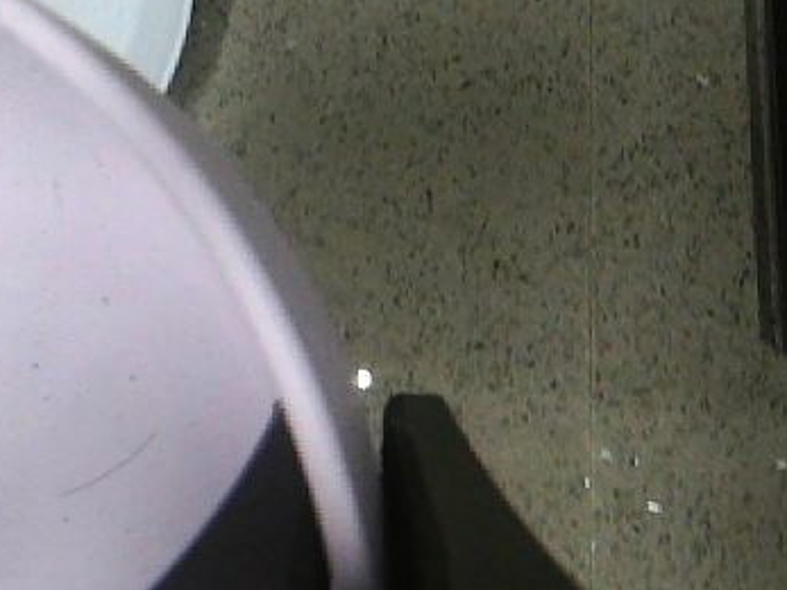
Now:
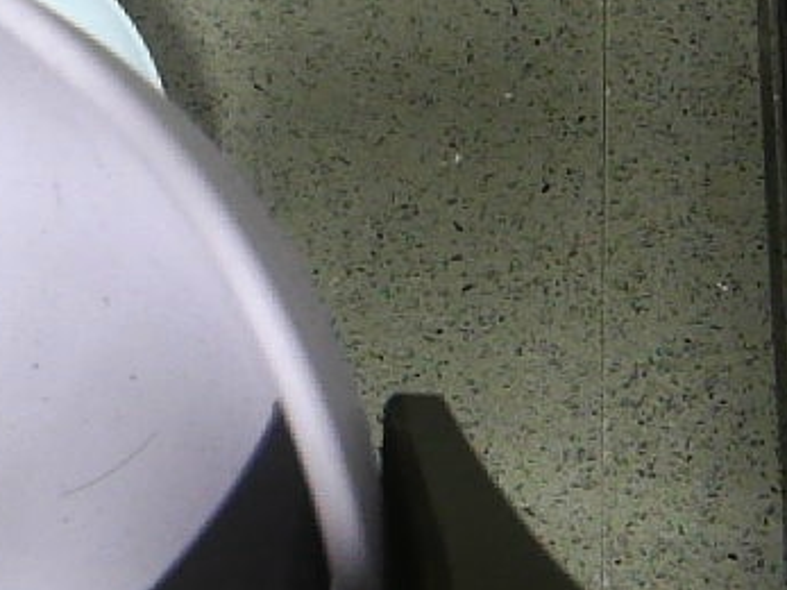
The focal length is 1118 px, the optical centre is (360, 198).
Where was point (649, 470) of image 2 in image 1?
[633, 238]
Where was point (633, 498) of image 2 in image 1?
[618, 261]
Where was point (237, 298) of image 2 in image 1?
moved
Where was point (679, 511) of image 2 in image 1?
[660, 272]
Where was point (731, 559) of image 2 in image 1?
[707, 311]
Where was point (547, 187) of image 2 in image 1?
out of view
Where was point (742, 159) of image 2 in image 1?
out of view
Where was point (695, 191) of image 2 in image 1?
out of view
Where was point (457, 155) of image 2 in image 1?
out of view
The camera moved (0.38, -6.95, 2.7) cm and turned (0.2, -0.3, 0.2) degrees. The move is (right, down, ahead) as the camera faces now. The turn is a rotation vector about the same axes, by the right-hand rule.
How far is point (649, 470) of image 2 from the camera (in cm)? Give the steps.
Same point in image 1: (633, 238)
Lens distortion: small
With the camera's turn undone = (633, 238) rotated by (-0.2, 0.3, -0.2) degrees = (639, 241)
Shift in y = 241 - 470 = -229 px
Pixels from centre = 241 - 198 = 43 px
Depth = (focal length * move down - pixels from centre * move ahead) / shift = (1118 * (-6.95) - 43 * 2.7) / (-229) = (-7770.1 - 116.1) / (-229) = -7886.2 / (-229) = 34.4 cm
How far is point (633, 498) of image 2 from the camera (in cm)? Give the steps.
Same point in image 1: (618, 261)
Lens distortion: small
With the camera's turn undone = (618, 261) rotated by (-0.2, 0.3, -0.2) degrees = (624, 264)
Shift in y = 264 - 498 = -234 px
Pixels from centre = 264 - 198 = 66 px
Depth = (focal length * move down - pixels from centre * move ahead) / shift = (1118 * (-6.95) - 66 * 2.7) / (-234) = (-7770.1 - 178.2) / (-234) = -7948.3 / (-234) = 34.0 cm
